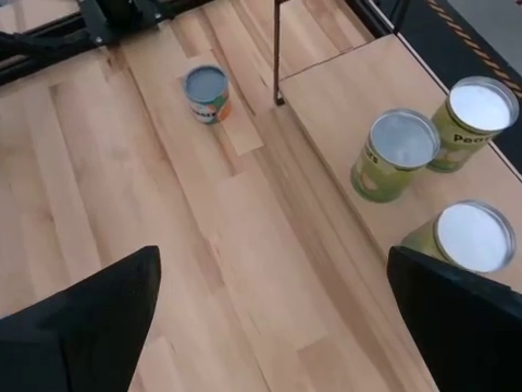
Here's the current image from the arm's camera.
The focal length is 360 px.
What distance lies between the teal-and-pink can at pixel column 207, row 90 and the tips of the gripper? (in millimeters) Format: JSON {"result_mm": 434}
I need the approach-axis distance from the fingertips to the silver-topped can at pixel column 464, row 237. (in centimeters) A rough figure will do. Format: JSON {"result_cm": 19}
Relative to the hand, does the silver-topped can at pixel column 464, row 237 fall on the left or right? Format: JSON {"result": "right"}
